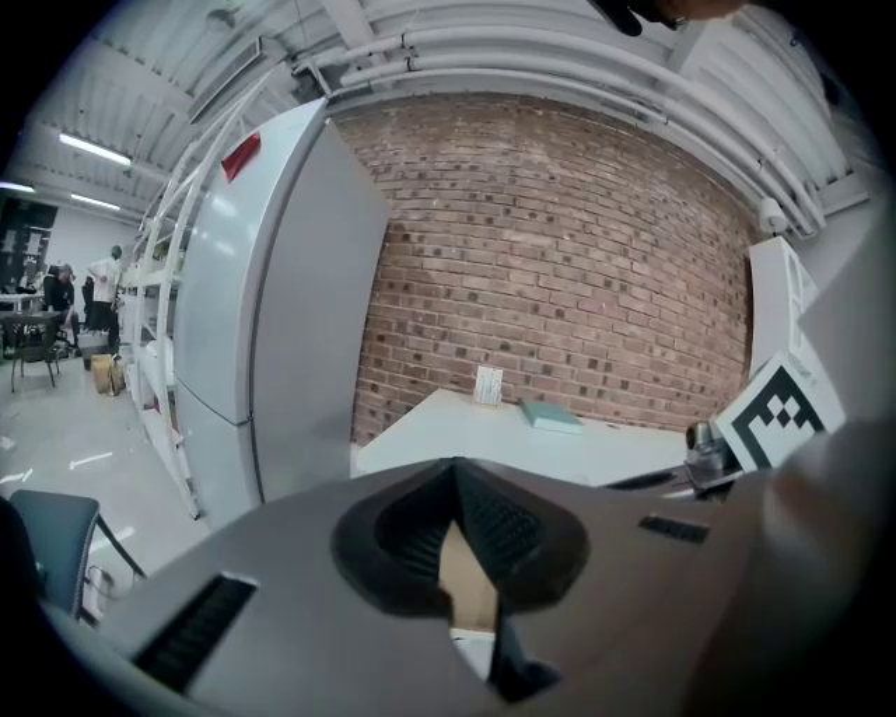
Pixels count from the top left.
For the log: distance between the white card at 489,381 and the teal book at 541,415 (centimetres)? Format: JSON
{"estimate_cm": 21.0}
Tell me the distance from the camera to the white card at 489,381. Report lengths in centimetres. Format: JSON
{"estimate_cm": 73.5}
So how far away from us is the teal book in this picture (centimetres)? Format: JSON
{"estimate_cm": 61.8}
